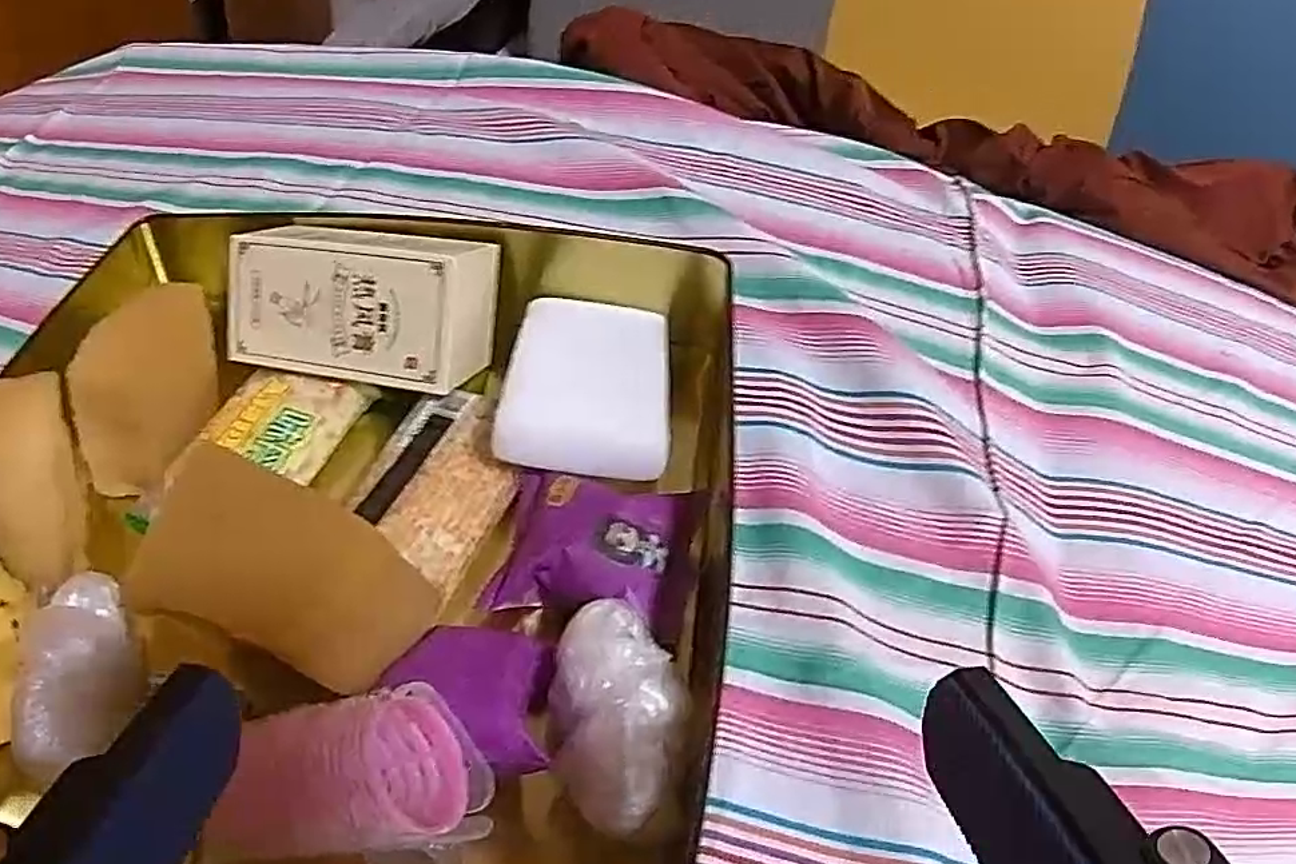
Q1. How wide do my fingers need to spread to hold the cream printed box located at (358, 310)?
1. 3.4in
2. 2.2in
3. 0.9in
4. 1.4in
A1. 2

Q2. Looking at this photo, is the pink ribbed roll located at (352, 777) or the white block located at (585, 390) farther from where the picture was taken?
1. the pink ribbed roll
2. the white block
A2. 2

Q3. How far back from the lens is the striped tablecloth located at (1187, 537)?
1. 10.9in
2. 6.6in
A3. 1

